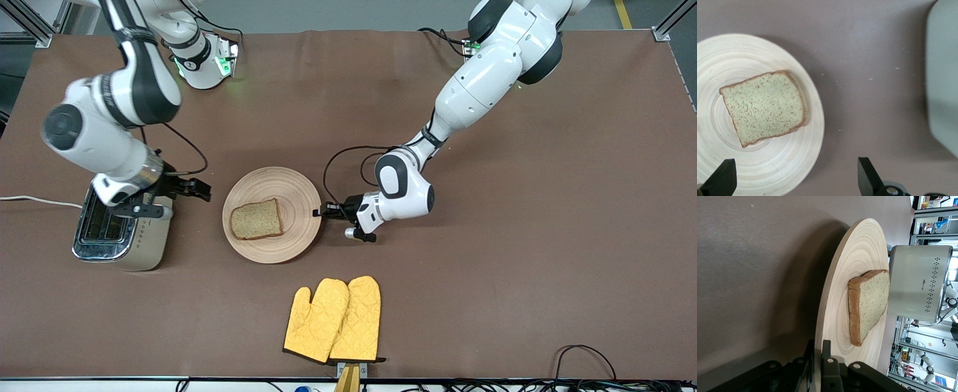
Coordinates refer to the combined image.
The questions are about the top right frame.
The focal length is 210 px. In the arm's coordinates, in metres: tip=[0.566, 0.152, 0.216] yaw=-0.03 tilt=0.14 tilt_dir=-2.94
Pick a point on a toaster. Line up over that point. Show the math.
Toaster: at (956, 96)
Spot straight below the gripper: (817, 108)
Gap right in the picture ~ 0.171 m
Gap up in the picture ~ 0.035 m
Picture right, in the arm's axes = (cos(yaw), sin(yaw)) = (cos(-0.03), sin(-0.03)) = (1.000, -0.030)
Picture up, in the arm's axes = (-sin(yaw), cos(yaw)) = (0.030, 1.000)
Move = gap right * picture right + gap up * picture up = 0.171 * (1.000, -0.030) + 0.035 * (0.030, 1.000) = (0.172, 0.030) m
New position = tip + move = (0.566, 0.152) + (0.172, 0.030) = (0.738, 0.182) m
Length of the move = sqrt(0.172**2 + 0.030**2) = 0.175 m
Lined up before moving (within 0.02 m)? 0.175 >= 0.02, so no
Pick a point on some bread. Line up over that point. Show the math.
Bread: at (765, 106)
Spot straight below the gripper: (817, 108)
Gap right in the picture ~ -0.088 m
Gap up in the picture ~ -0.001 m
Picture right, in the arm's axes = (cos(yaw), sin(yaw)) = (cos(-0.03), sin(-0.03)) = (1.000, -0.030)
Picture up, in the arm's axes = (-sin(yaw), cos(yaw)) = (0.030, 1.000)
Move = gap right * picture right + gap up * picture up = -0.088 * (1.000, -0.030) + (-0.001) * (0.030, 1.000) = (-0.088, 0.002) m
New position = tip + move = (0.566, 0.152) + (-0.088, 0.002) = (0.478, 0.154) m
Length of the move = sqrt((-0.088)**2 + 0.002**2) = 0.088 m
Lined up before moving (within 0.02 m)? 0.088 >= 0.02, so no
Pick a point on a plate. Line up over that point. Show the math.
Plate: at (698, 86)
Spot straight below the gripper: (817, 108)
Gap right in the picture ~ -0.215 m
Gap up in the picture ~ 0.031 m
Picture right, in the arm's axes = (cos(yaw), sin(yaw)) = (cos(-0.03), sin(-0.03)) = (1.000, -0.030)
Picture up, in the arm's axes = (-sin(yaw), cos(yaw)) = (0.030, 1.000)
Move = gap right * picture right + gap up * picture up = -0.215 * (1.000, -0.030) + 0.031 * (0.030, 1.000) = (-0.214, 0.037) m
New position = tip + move = (0.566, 0.152) + (-0.214, 0.037) = (0.352, 0.189) m
Length of the move = sqrt((-0.214)**2 + 0.037**2) = 0.217 m
Lined up before moving (within 0.02 m)? 0.217 >= 0.02, so no
